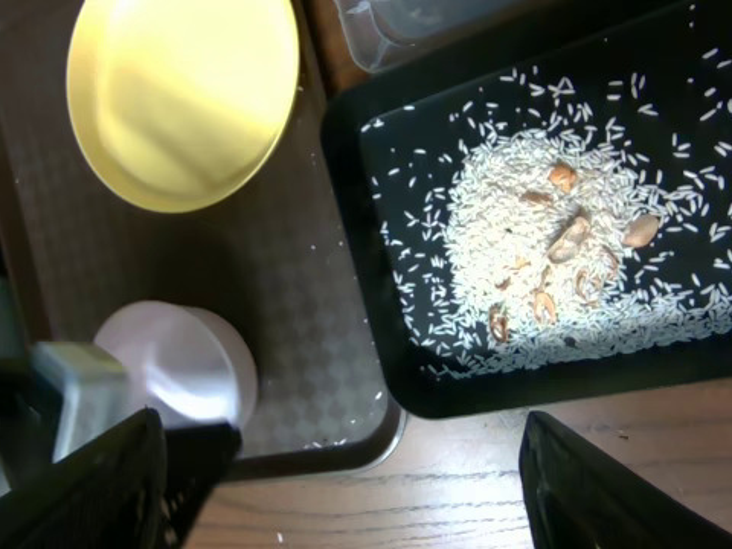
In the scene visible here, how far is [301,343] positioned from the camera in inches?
12.98

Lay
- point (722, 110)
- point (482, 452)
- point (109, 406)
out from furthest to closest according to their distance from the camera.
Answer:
point (482, 452)
point (722, 110)
point (109, 406)

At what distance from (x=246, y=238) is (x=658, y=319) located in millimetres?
249

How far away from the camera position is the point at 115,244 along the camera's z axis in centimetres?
36.7

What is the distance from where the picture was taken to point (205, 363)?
313mm

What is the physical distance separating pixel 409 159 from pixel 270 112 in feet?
0.311

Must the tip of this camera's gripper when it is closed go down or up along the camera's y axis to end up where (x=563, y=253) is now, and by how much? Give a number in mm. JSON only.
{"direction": "up", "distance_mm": 46}

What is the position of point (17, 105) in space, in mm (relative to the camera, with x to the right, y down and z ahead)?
(-284, -137, 383)

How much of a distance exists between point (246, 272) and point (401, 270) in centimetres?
10.8

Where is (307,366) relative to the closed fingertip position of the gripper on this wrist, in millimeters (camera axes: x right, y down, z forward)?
(-34, 27, 235)

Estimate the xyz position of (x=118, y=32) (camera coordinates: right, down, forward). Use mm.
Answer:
(-175, -171, 338)

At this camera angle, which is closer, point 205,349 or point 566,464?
point 566,464

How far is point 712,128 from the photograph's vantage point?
0.253m

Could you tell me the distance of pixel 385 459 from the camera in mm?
322

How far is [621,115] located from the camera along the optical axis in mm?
264

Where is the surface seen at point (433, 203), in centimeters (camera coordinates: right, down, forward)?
(4.0, -4.2, 29.7)

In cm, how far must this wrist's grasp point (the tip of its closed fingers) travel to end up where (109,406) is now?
14.6

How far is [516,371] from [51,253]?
0.363 meters

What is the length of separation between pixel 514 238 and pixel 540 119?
0.066 m

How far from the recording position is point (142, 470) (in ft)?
0.271

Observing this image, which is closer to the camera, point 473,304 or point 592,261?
point 592,261

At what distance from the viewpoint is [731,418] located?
0.869ft

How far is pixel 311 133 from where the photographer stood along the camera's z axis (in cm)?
31.3

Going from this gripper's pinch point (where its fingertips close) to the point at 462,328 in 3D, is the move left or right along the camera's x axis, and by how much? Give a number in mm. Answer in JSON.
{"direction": "right", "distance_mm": 63}

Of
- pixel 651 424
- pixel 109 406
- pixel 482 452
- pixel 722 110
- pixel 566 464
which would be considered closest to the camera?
pixel 566 464

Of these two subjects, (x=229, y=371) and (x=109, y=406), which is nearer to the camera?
(x=109, y=406)

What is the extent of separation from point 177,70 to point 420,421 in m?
0.286
